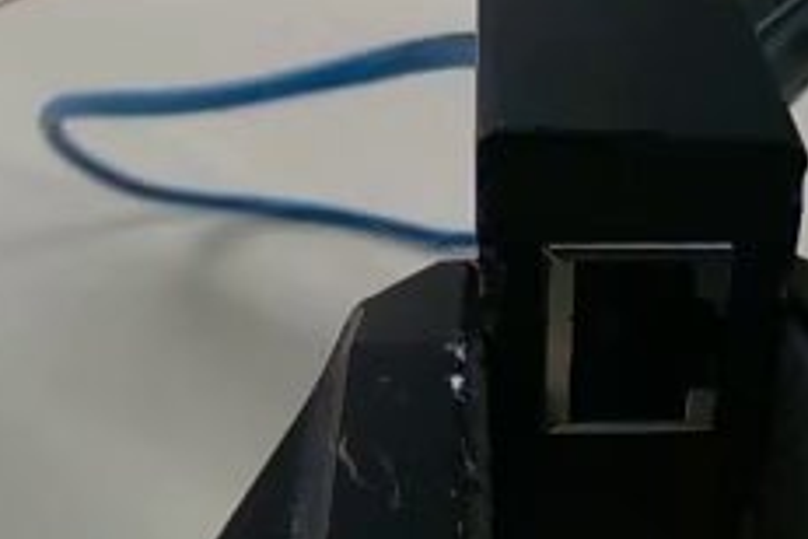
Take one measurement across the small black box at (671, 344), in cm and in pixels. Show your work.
Real size ≈ 1.9 cm
Edge pixels: (482, 342), (776, 346)
Size in the image = √((776 − 482)² + (346 − 342)²) = 294 px
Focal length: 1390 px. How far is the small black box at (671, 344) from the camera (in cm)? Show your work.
Distance from the camera = focal length × real size / size in the image = 1390 × 1.9 / 294 = 9.0 cm
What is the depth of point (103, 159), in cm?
38.5
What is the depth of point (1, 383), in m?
0.304
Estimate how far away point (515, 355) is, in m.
0.087
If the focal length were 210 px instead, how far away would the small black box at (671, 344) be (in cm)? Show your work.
Distance from the camera = focal length × real size / size in the image = 210 × 1.9 / 294 = 1.4 cm
